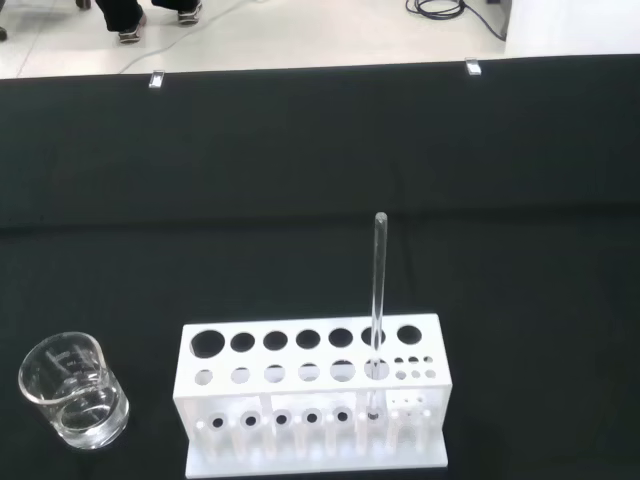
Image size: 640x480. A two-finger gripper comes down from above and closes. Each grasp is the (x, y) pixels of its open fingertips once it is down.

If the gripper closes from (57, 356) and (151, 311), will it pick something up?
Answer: No

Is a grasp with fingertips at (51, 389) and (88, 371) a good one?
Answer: No

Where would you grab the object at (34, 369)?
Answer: [[20, 413], [117, 353]]

